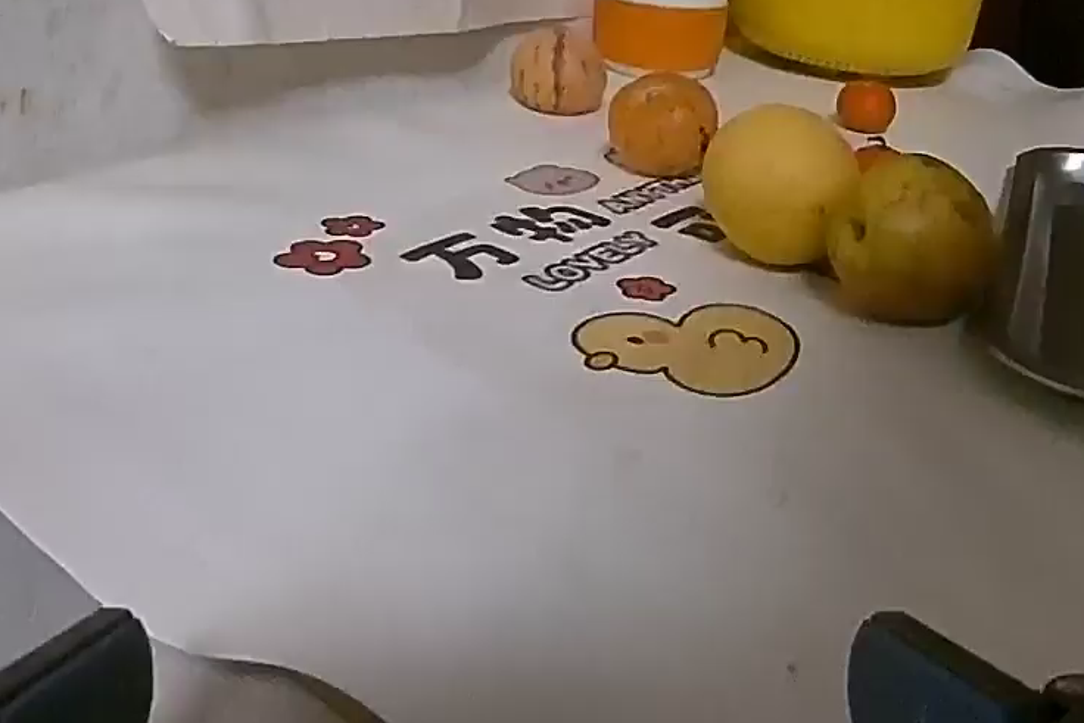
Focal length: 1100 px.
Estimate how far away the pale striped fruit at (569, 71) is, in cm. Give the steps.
True size: about 4.8 cm
Edges: (510, 71), (606, 71)
Size in pixels = 606 - 510 = 96 px
Distance = focal length * true size / size in pixels = 1100 * 4.8 / 96 = 55.0 cm
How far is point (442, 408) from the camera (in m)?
0.273
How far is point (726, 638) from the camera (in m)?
0.201
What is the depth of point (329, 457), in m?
0.249
